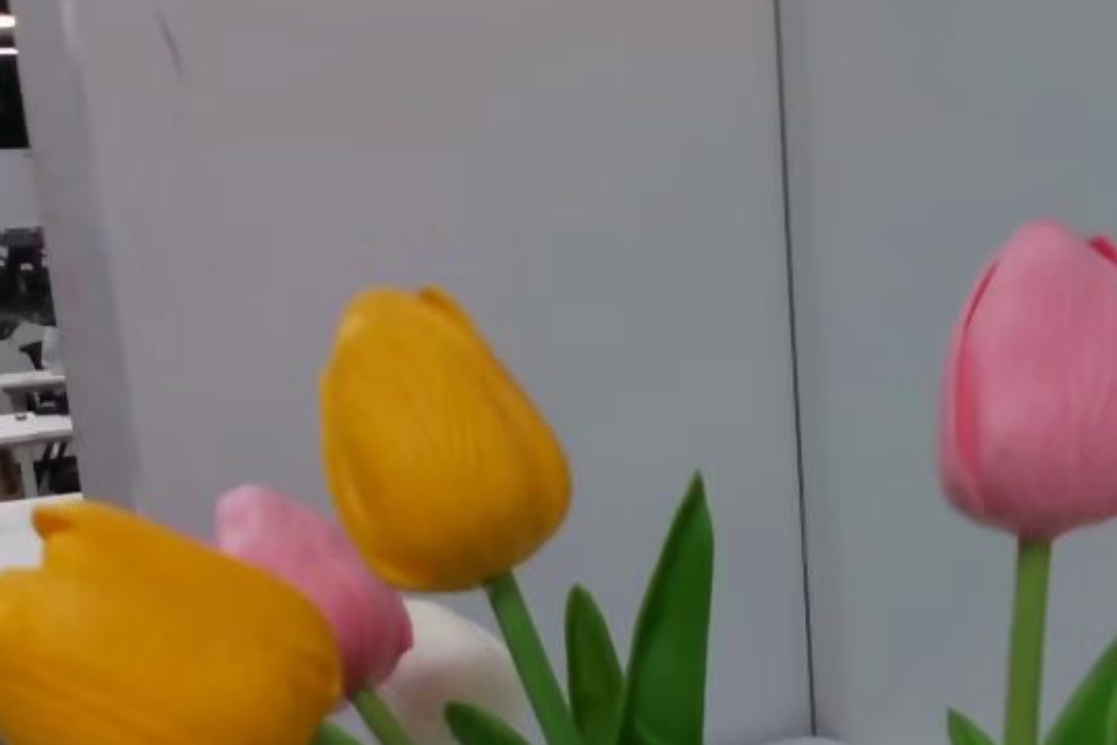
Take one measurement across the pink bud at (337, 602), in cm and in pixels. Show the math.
True size: about 4.4 cm
Edges: (237, 490), (394, 667)
Size in the image = sqrt((394 - 237)^2 + (667 - 490)^2) = 237 px
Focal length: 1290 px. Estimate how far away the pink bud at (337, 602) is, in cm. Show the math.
Depth = focal length * true size / size in the image = 1290 * 4.4 / 237 = 23.9 cm
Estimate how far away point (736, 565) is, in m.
0.825
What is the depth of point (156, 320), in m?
0.666
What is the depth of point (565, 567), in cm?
77.8
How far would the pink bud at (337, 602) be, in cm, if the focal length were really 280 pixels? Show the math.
Depth = focal length * true size / size in the image = 280 * 4.4 / 237 = 5.2 cm
